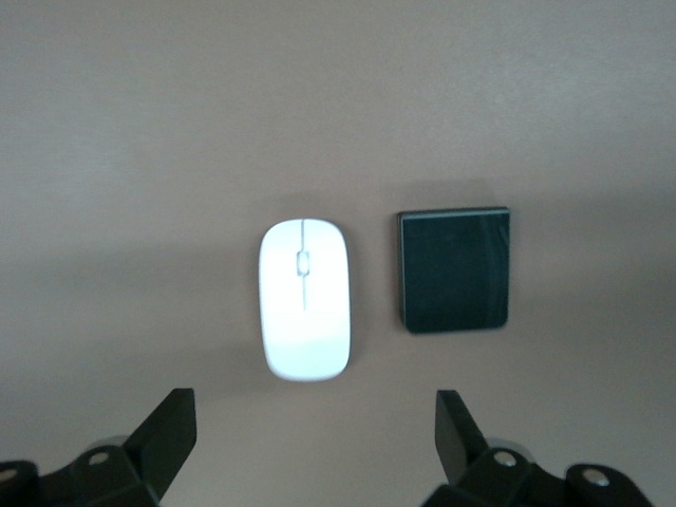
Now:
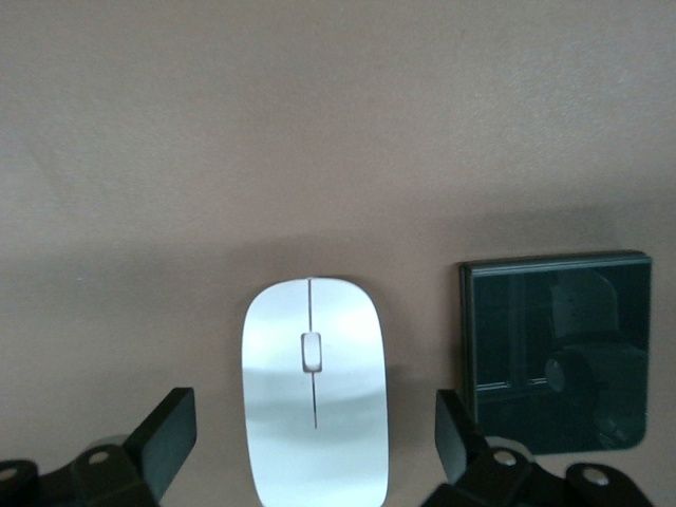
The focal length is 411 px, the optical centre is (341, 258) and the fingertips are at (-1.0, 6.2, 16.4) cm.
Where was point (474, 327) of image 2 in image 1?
[403, 252]
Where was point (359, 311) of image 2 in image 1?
[333, 238]
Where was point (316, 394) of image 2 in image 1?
[305, 289]
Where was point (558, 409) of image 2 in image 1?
[456, 303]
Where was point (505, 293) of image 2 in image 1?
[423, 229]
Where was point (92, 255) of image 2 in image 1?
[159, 204]
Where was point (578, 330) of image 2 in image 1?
[467, 253]
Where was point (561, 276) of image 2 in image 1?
[457, 220]
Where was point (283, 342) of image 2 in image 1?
[286, 257]
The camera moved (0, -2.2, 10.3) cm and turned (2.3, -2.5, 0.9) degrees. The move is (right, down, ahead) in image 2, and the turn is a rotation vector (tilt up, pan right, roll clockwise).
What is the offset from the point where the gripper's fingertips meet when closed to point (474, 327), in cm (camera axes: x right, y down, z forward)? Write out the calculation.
Same point in image 1: (403, 252)
Lens distortion: small
With the camera's turn undone = (403, 252) rotated by (-2.3, 2.5, -0.9) degrees = (422, 267)
Shift in y = 267 - 327 = -60 px
Pixels from centre = 267 - 258 = 9 px
Depth = (focal length * move down - pixels from centre * move ahead) / shift = (411 * (-2.2) - 9 * 10.3) / (-60) = (-904.2 - 92.7) / (-60) = -996.9 / (-60) = 16.6 cm
Right of the camera = (x - centre x) * depth / focal length = (474 - 341) * 16.6 / 411 = 5.4 cm
Down from the camera = (y - centre y) * depth / focal length = (327 - 258) * 16.6 / 411 = 2.8 cm
From the fingertips = (right, down, depth) - fingertips = (5.4, 2.8, 16.6) - (-1.0, 6.2, 16.4) = (6.4, -3.4, 0.2) cm
Would the fingertips close on that exact spot? no
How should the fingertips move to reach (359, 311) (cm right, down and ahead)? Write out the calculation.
Same point in image 1: (333, 238)
Lens distortion: small
With the camera's turn undone = (333, 238) rotated by (-2.3, 2.5, -0.9) degrees = (351, 255)
Shift in y = 255 - 311 = -56 px
Pixels from centre = 255 - 258 = -3 px
Depth = (focal length * move down - pixels from centre * move ahead) / shift = (411 * (-2.2) - (-3) * 10.3) / (-56) = (-904.2 - (-30.9)) / (-56) = -873.3 / (-56) = 15.6 cm
Right of the camera = (x - centre x) * depth / focal length = (359 - 341) * 15.6 / 411 = 0.7 cm
Down from the camera = (y - centre y) * depth / focal length = (311 - 258) * 15.6 / 411 = 2.0 cm
From the fingertips = (right, down, depth) - fingertips = (0.7, 2.0, 15.6) - (-1.0, 6.2, 16.4) = (1.7, -4.2, -0.8) cm
Would the fingertips close on that exact spot? no
